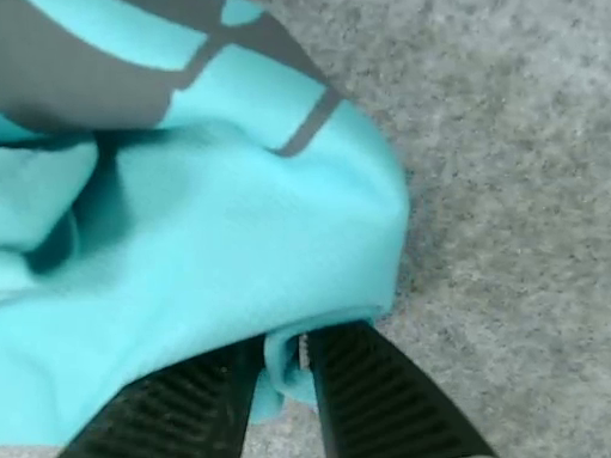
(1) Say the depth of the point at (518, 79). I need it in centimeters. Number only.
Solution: 12.8
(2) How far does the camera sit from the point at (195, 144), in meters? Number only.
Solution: 0.120
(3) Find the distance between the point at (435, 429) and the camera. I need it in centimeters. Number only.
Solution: 8.9
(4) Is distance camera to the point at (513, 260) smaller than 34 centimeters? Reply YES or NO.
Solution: YES
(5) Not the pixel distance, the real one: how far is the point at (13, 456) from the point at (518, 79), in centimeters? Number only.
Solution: 20.4
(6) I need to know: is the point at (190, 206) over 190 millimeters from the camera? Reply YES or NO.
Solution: NO
